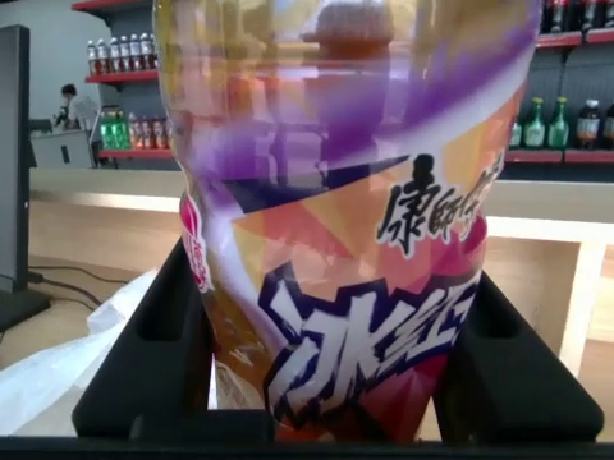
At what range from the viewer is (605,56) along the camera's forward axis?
5.623ft

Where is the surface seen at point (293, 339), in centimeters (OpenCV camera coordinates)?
(-0.2, 1.9, 7.4)

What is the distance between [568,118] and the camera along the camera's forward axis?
174.9cm

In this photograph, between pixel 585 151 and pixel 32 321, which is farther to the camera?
pixel 585 151

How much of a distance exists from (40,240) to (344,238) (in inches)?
34.14

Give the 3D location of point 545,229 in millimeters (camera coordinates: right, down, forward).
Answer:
(189, 0, 342)

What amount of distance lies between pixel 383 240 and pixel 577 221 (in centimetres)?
33.4

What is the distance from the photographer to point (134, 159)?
7.576 ft

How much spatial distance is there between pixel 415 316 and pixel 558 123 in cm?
196.5

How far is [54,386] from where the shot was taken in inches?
12.42

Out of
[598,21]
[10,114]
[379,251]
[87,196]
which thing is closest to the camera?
[379,251]

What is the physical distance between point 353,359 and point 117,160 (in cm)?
261.2

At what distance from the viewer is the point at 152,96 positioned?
226.8 centimetres

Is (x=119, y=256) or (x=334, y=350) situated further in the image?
(x=119, y=256)

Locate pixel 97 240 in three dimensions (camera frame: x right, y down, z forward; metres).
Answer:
(-0.361, 0.019, 0.701)

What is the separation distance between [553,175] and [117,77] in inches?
82.71

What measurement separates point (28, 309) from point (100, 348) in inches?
11.82

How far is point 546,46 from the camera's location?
175.2 cm

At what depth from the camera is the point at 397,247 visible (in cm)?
6.7

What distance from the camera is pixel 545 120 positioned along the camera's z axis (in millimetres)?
1829

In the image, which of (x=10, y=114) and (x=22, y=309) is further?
(x=22, y=309)

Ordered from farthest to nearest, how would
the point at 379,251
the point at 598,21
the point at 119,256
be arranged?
1. the point at 598,21
2. the point at 119,256
3. the point at 379,251

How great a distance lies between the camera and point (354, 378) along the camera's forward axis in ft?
0.255
